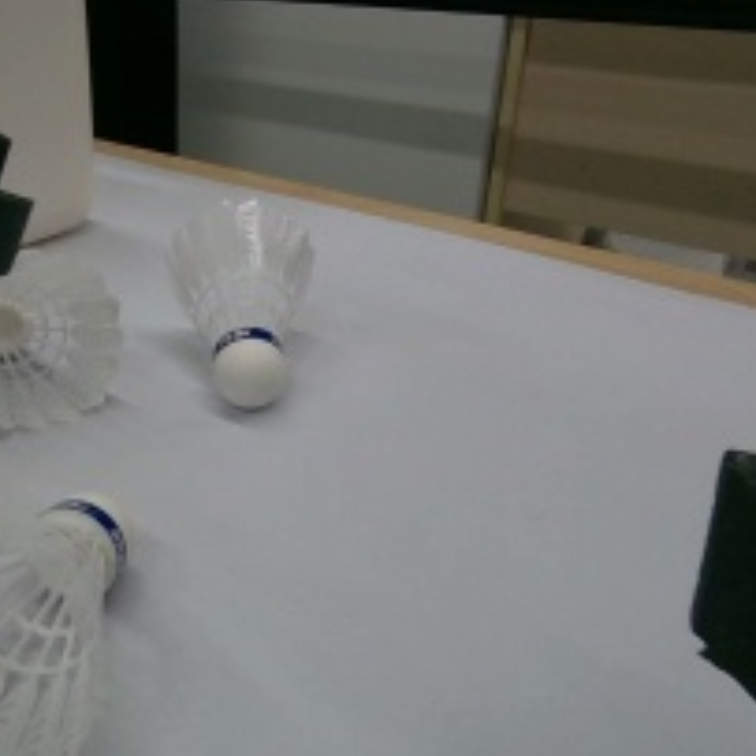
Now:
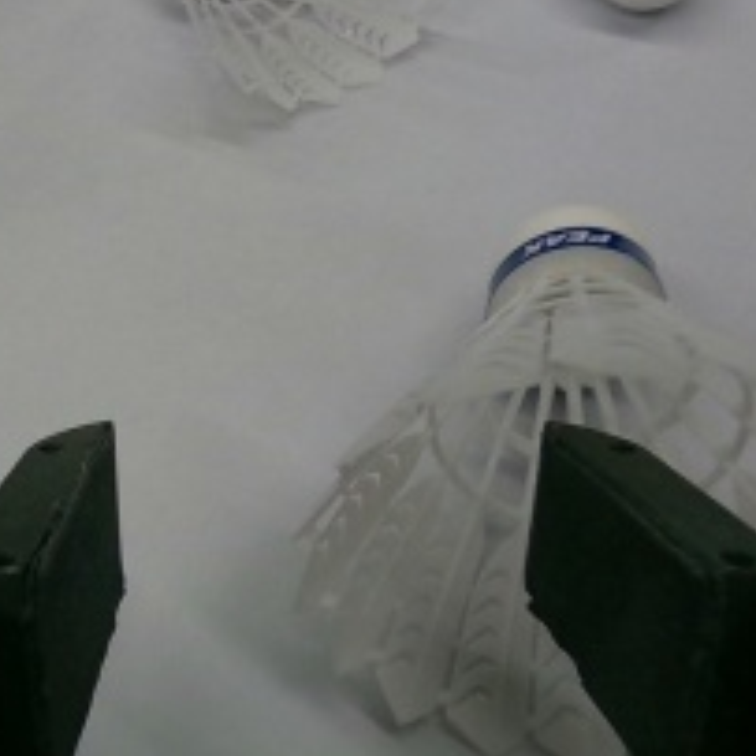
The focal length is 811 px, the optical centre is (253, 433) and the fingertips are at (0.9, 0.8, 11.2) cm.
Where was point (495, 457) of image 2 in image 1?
[1, 625]
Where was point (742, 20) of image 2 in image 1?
[303, 420]
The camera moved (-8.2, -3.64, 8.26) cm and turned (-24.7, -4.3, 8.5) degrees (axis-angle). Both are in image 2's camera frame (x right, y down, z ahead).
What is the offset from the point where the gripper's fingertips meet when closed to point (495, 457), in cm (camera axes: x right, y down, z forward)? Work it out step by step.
In image 1: (1, 625)
Lens distortion: small
Without the rotation = (1, 625) rotated by (24.7, 4.3, -8.5) degrees = (75, 300)
Shift in x = 75 − 495 = -420 px
Pixels from centre = 75 − 253 = -178 px
Depth = (focal length × move right − pixels from centre × move ahead) ÷ shift = (811 × (-8.2) − (-178) × 8.26) ÷ (-420) = (-6650.2 − (-1470.28)) ÷ (-420) = -5179.92 ÷ (-420) = 12.3 cm
Right of the camera = (x − centre x) × depth ÷ focal length = (495 − 253) × 12.3 ÷ 811 = 3.7 cm
Down from the camera = (y − centre y) × depth ÷ focal length = (457 − 433) × 12.3 ÷ 811 = 0.4 cm
From the fingertips = (right, down, depth) − fingertips = (3.7, 0.4, 12.3) − (0.9, 0.8, 11.2) = (2.8, -0.4, 1.1) cm
Would the fingertips close on that exact spot? maybe
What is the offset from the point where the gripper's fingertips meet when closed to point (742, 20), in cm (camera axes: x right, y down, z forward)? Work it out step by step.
In image 1: (303, 420)
Lens distortion: small
Without the rotation = (303, 420) rotated by (24.7, 4.3, -8.5) degrees = (343, 30)
Shift in x = 343 − 742 = -399 px
Pixels from centre = 343 − 253 = 90 px
Depth = (focal length × move right − pixels from centre × move ahead) ÷ shift = (811 × (-8.2) − 90 × 8.26) ÷ (-399) = (-6650.2 − 743.4) ÷ (-399) = -7393.6 ÷ (-399) = 18.5 cm
Right of the camera ≈ 11.3 cm
Down from the camera ≈ -9.5 cm
From the fingertips = (right, down, depth) − fingertips = (11.3, -9.5, 18.5) − (0.9, 0.8, 11.2) = (10.4, -10.3, 7.3) cm
Would the fingertips close on that exact spot? no
